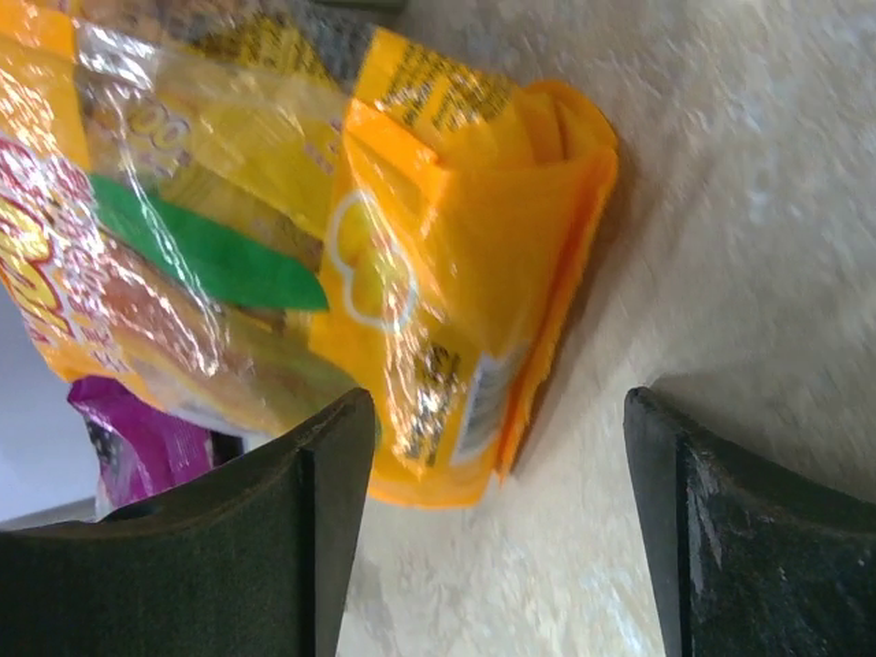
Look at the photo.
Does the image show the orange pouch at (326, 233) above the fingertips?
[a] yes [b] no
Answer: a
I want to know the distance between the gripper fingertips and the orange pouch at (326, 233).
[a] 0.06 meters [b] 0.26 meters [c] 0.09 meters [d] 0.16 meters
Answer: a
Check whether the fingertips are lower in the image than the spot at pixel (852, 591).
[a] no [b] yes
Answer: a
